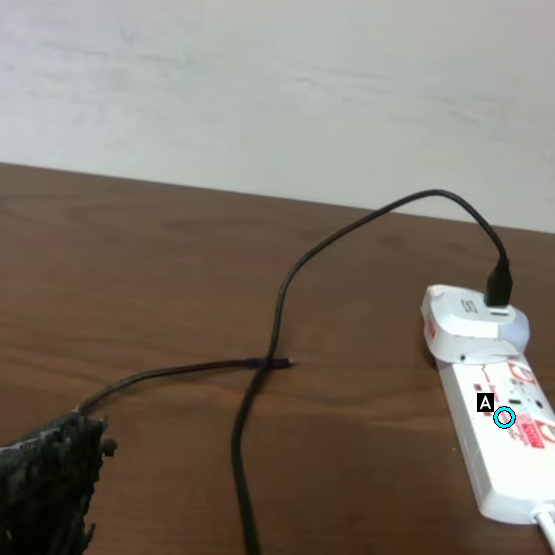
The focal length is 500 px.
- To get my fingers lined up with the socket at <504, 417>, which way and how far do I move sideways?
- right by 0.099 m
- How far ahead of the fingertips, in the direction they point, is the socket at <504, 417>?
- approximately 0.166 m
